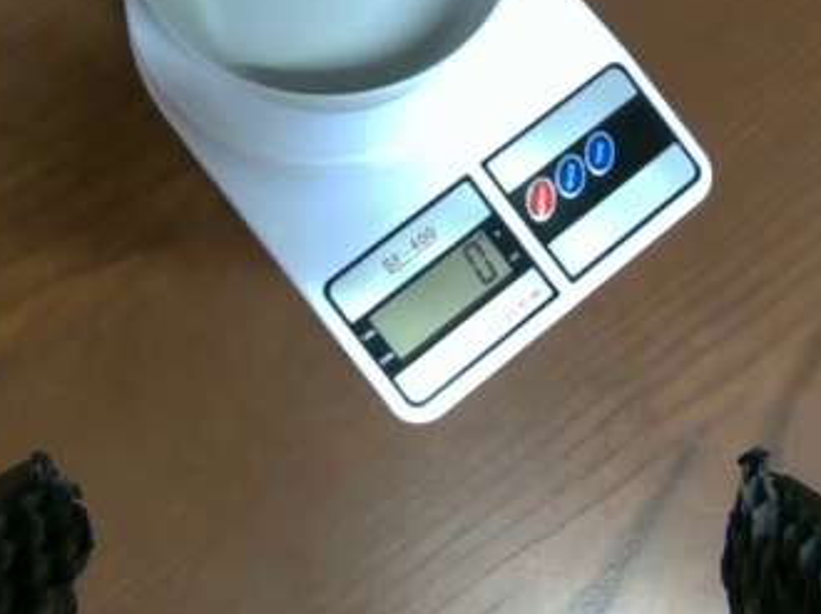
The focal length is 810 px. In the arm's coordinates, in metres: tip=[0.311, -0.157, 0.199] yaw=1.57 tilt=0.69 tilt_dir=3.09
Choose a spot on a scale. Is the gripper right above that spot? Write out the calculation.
Scale: pixel (451, 192)
Where the gripper would land: (382, 453)
Error right in the image ~ 0.023 m
Error up in the image ~ 0.092 m
Image right, in the arm's axes = (cos(yaw), sin(yaw)) = (cos(1.57), sin(1.57)) = (0.001, 1.000)
Image up, in the arm's axes = (-sin(yaw), cos(yaw)) = (-1.000, 0.001)
Move = error right * image right + error up * image up = 0.023 * (0.001, 1.000) + 0.092 * (-1.000, 0.001) = (-0.092, 0.023) m
New position = tip + move = (0.311, -0.157) + (-0.092, 0.023) = (0.219, -0.134) m
Length of the move = sqrt((-0.092)**2 + 0.023**2) = 0.095 m
Lined up (within 0.02 m)? 0.095 >= 0.02, so no
